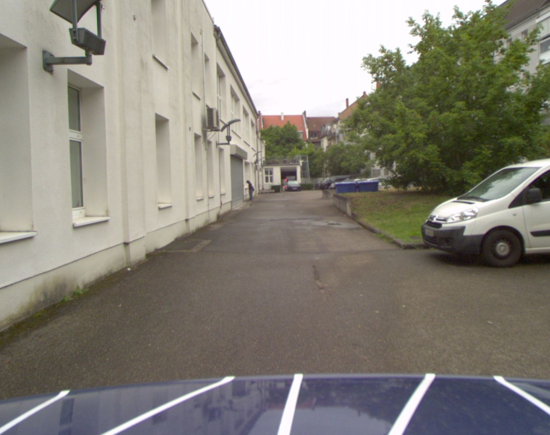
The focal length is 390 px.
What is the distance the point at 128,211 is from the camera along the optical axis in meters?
7.61

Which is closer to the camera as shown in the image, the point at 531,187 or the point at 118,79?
the point at 531,187

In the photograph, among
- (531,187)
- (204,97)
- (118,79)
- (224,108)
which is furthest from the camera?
(224,108)

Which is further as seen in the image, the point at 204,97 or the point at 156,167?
the point at 204,97

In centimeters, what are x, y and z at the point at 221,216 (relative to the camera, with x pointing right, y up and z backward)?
(-246, 8, -1843)

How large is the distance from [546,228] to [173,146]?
8.94 meters

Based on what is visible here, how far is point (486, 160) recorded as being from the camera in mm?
14337

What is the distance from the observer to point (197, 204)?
1359 centimetres

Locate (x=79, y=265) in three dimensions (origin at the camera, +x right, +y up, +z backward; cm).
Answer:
(-290, -68, -612)

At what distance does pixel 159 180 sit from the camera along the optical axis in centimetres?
1056

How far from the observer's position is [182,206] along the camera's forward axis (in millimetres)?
11705

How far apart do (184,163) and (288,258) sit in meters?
5.03

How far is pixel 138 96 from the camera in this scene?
824cm

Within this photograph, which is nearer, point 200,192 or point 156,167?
point 156,167

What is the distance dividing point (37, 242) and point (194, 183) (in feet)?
26.1

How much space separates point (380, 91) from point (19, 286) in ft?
50.6

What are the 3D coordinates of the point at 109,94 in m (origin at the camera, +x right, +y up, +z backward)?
(-2.96, 2.23, -7.02)

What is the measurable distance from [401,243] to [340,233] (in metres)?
3.60

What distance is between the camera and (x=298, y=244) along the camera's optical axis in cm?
1048

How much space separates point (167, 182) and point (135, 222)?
9.26ft

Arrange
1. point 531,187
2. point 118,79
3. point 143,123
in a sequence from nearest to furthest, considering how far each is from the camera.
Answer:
point 531,187, point 118,79, point 143,123

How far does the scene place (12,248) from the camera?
4873 mm

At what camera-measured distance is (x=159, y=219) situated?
31.7 ft
